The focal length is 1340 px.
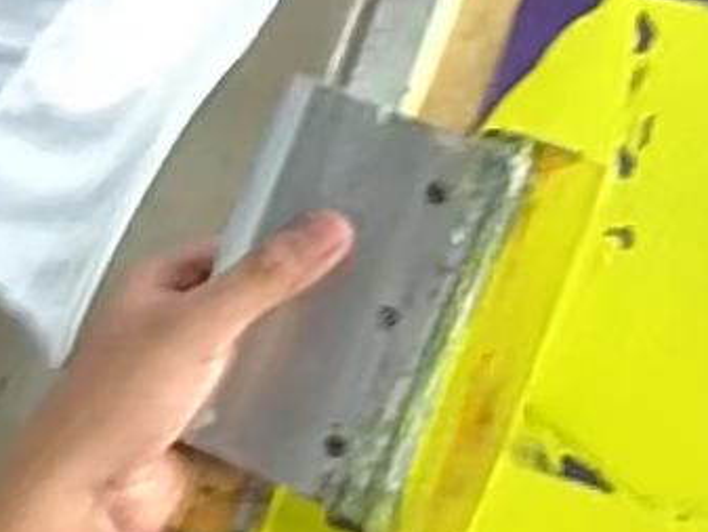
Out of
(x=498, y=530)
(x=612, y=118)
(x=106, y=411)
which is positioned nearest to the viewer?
(x=106, y=411)

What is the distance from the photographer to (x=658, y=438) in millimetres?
521

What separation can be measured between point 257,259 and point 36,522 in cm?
11.2

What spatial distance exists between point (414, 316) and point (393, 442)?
4.5 centimetres

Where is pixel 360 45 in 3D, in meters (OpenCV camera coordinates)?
(0.003, -0.090, 0.547)

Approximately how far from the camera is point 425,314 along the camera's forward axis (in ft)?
1.566

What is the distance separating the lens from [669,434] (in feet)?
1.711

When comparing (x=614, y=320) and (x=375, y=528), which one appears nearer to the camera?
(x=375, y=528)

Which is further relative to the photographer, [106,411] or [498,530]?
[498,530]

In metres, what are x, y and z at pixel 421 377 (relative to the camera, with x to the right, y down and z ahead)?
(0.024, 0.040, 0.478)

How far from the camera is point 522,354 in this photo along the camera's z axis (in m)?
0.478

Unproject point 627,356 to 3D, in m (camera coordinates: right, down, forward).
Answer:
(0.109, 0.036, 0.531)

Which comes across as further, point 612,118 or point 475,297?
point 612,118

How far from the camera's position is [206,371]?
1.521ft

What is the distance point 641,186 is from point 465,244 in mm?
110

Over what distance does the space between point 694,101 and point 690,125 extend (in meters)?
0.011

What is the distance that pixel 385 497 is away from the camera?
0.479 m

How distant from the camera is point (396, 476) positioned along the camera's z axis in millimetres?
478

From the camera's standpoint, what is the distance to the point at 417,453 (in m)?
0.478

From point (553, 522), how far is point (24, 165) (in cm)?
50.6

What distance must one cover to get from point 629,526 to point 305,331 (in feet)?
0.487

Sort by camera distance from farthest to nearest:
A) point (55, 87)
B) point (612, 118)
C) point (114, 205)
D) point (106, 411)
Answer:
point (114, 205) > point (55, 87) > point (612, 118) > point (106, 411)

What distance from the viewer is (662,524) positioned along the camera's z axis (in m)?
0.511
